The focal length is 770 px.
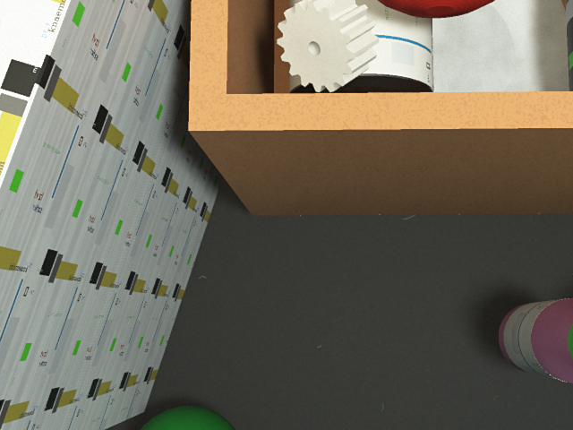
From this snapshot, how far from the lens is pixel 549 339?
0.378 meters

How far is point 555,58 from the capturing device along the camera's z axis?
1.550 feet

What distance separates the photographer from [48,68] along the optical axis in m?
0.222

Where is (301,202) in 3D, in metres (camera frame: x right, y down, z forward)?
(0.009, -0.008, 0.448)

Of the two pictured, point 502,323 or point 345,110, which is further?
point 502,323

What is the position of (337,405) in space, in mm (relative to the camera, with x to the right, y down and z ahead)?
(32, 120, 483)

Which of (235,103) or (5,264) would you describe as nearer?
(5,264)

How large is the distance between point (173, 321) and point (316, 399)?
10.4 centimetres

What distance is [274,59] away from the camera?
514mm

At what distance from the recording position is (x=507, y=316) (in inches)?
18.77

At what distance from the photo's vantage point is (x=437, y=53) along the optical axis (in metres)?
0.467

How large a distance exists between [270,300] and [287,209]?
6.3 centimetres

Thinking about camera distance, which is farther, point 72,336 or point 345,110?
point 72,336

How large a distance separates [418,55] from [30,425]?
23.6cm

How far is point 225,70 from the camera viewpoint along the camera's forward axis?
28.9 centimetres

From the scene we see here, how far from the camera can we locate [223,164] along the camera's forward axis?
1.131 ft

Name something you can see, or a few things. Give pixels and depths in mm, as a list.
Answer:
- gear [327, 42]: 328 mm
- bottle [569, 340]: 356 mm

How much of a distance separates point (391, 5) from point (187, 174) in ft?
0.478
